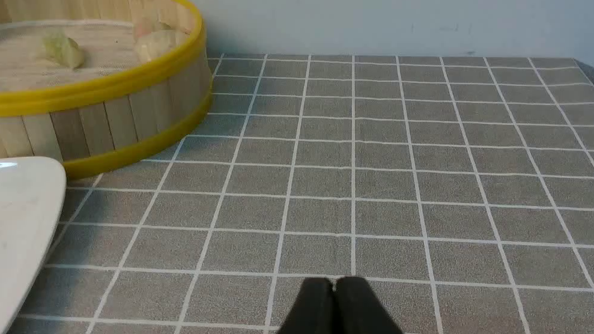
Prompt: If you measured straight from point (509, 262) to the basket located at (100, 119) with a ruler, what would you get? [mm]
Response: ~294 millimeters

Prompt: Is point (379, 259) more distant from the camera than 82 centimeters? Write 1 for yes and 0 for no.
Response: 0

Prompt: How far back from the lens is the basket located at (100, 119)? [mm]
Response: ~395 millimeters

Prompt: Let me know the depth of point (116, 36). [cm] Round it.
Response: ~56 centimeters

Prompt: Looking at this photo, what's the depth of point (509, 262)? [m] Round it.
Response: ~0.34 meters

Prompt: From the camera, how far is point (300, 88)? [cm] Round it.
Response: ~54 centimeters

